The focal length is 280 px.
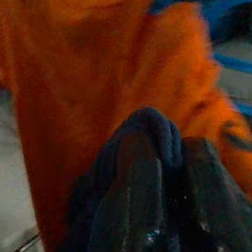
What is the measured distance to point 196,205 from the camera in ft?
0.20

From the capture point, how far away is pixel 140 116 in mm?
95

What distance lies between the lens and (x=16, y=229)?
863 mm

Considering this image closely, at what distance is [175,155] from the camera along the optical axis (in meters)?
0.08

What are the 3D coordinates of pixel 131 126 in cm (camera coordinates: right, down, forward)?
(0.2, 0.0, 9.3)

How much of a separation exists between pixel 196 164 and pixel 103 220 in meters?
0.03

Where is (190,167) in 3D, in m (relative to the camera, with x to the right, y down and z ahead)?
(0.016, 0.010, 0.070)

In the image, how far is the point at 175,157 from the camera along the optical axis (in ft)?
0.25

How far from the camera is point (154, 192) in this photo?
63 mm

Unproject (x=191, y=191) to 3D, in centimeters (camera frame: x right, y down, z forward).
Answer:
(1.5, 1.5, 6.4)

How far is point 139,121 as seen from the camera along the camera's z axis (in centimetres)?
9.3

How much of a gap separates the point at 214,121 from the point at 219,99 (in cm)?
1.3

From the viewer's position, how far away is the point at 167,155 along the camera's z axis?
74mm

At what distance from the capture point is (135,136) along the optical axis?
83 millimetres
